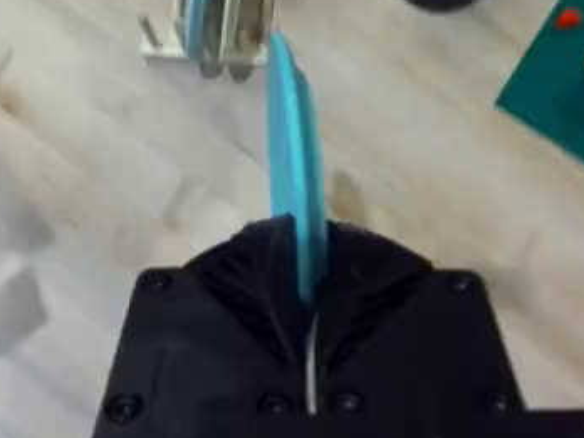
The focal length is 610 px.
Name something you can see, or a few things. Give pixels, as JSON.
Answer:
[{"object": "dish rack", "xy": [182, 44]}, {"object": "bright-turquoise plate", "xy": [294, 148]}]

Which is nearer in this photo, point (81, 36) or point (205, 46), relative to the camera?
point (205, 46)

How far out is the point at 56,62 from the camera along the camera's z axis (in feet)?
1.73

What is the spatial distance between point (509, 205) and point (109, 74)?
359mm

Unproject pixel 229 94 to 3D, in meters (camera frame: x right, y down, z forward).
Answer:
(-0.054, -0.107, 0.525)

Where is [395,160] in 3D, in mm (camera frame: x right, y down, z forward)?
(88, -50, 520)

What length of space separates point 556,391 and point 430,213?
17.7cm

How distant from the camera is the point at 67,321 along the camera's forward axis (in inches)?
19.97

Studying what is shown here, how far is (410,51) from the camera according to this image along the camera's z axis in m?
0.53

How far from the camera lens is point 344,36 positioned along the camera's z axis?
529 mm

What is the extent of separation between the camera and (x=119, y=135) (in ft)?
1.71

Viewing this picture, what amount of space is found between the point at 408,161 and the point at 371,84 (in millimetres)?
74

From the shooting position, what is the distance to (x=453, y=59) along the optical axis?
528 millimetres

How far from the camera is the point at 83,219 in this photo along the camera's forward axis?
1.688ft

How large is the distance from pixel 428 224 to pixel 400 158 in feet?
0.20

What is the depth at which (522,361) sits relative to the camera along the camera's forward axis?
507 millimetres
